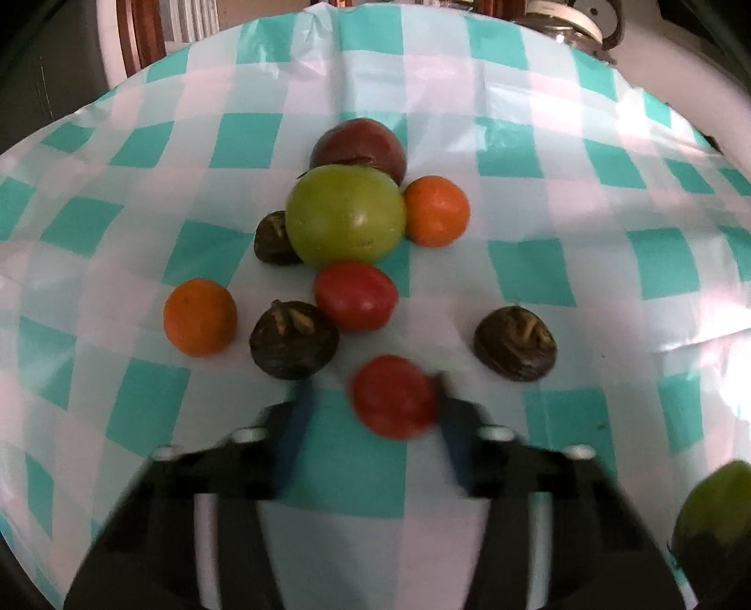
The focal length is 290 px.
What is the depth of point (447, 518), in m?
0.092
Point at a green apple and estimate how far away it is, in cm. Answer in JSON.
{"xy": [345, 212], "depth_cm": 12.8}
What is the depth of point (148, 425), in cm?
11.0
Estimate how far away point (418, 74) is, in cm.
17.4
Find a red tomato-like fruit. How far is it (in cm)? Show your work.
Location: (394, 399)
Opposite edges: (367, 427), (421, 371)
Size in the image = √((421 − 367)² + (427 − 371)²) = 78 px
True size ≈ 3.0 cm
Distance = focal length × true size / size in the image = 290 × 3.0 / 78 = 11.2 cm
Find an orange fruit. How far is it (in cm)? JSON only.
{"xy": [199, 310], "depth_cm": 11.9}
